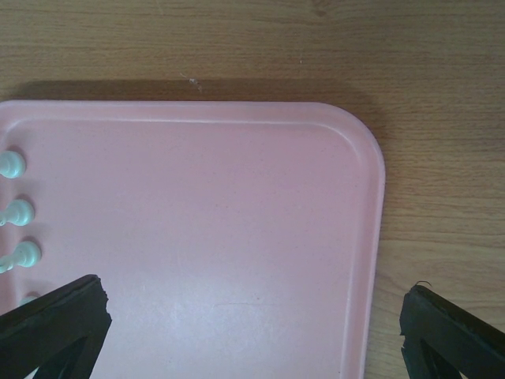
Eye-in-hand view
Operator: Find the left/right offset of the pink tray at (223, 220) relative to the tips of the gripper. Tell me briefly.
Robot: 1.8 cm left, more or less.
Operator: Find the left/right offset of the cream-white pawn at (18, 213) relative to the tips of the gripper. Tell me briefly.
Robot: 13.9 cm left, more or less.
